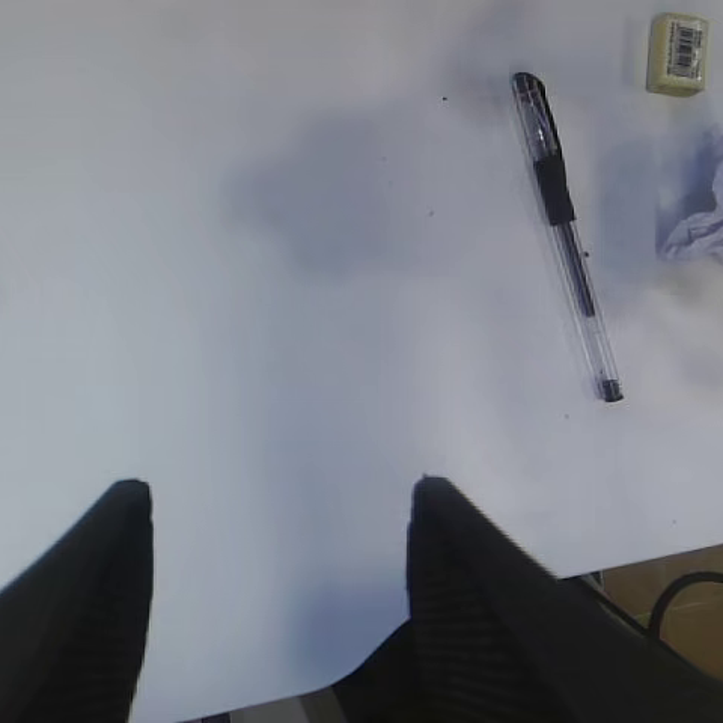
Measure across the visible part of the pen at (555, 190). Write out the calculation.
Physical span: about 15.1 cm
Edge pixels: (524, 73), (613, 401)
Span in pixels = sqrt((613 - 524)^2 + (401 - 73)^2) = 340 px
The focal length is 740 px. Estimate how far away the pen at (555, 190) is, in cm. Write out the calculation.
Distance from the camera = focal length * physical span / span in pixels = 740 * 15.1 / 340 = 32.9 cm
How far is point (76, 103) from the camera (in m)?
0.303
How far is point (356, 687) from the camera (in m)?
0.322
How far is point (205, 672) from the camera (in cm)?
31.2
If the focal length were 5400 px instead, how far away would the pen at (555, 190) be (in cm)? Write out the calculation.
Distance from the camera = focal length * physical span / span in pixels = 5400 * 15.1 / 340 = 239.8 cm
